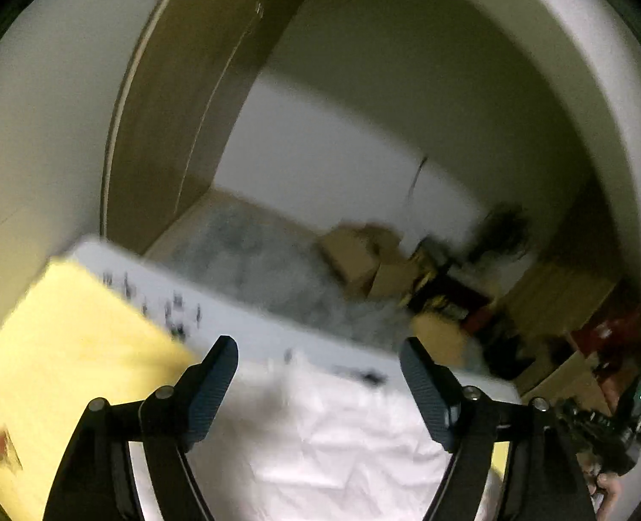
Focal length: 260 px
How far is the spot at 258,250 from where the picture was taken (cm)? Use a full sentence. Looking through the camera, the spot at 258,250 is about 146.8 centimetres away.
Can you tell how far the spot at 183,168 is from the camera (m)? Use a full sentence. In this image, the depth of the spot at 183,168 is roughly 1.047 metres.
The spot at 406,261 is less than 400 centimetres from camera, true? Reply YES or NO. YES
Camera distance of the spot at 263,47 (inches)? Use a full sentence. In camera coordinates, the spot at 263,47 has a depth of 42.3 inches.
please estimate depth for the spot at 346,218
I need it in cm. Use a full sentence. The spot at 346,218 appears at a camera distance of 184.0 centimetres.
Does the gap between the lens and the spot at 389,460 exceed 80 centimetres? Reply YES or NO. NO
